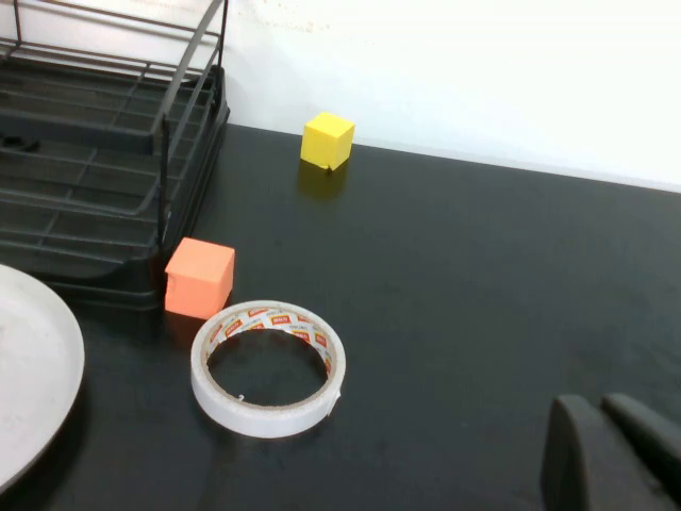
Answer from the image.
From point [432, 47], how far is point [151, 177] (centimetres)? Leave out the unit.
29

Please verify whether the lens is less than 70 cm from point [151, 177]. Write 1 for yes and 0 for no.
1

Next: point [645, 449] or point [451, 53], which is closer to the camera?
point [645, 449]

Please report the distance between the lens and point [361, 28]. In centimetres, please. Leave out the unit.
60

